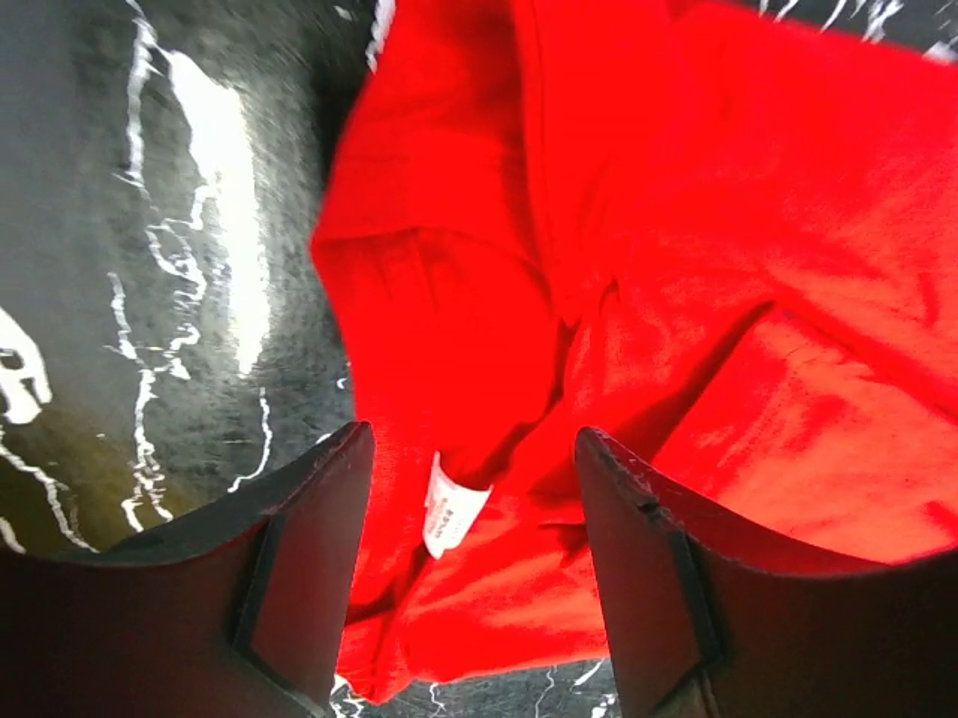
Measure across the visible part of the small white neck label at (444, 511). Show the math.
True size: about 1.7 cm
Edge pixels: (426, 500), (471, 527)
Apparent size = sqrt((471 - 426)^2 + (527 - 500)^2) = 52 px
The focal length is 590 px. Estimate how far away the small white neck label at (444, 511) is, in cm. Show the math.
Depth = focal length * true size / apparent size = 590 * 1.7 / 52 = 19.3 cm
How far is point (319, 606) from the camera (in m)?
0.11
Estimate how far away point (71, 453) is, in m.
0.17
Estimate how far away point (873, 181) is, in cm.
14.8
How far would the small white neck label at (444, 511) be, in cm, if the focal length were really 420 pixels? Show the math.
Depth = focal length * true size / apparent size = 420 * 1.7 / 52 = 13.7 cm
